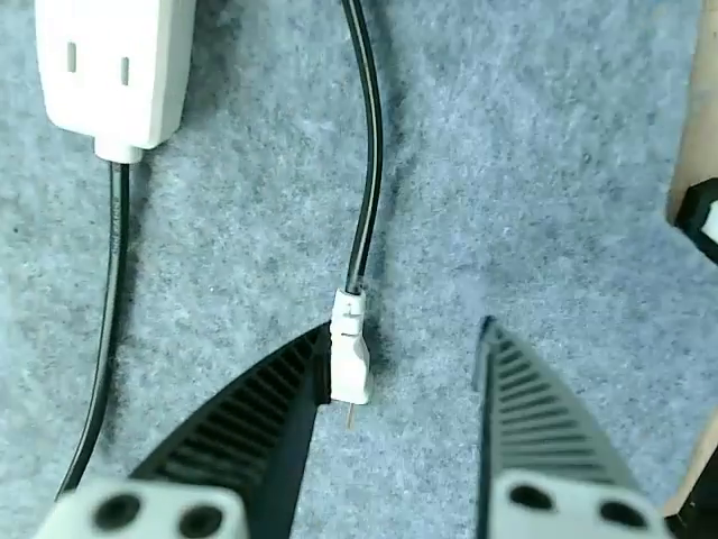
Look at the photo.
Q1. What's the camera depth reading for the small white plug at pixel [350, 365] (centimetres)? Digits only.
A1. 16.1

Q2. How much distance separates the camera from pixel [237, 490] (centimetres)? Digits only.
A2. 8.1

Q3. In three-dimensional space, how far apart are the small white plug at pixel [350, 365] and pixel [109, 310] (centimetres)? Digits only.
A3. 8.0

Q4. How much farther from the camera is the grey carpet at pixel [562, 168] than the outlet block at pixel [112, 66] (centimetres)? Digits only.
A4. 2.7

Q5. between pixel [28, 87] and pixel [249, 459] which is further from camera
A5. pixel [28, 87]

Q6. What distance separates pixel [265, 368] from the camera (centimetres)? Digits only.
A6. 11.0

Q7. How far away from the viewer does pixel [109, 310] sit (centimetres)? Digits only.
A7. 16.4

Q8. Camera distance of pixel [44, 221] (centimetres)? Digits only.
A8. 15.4

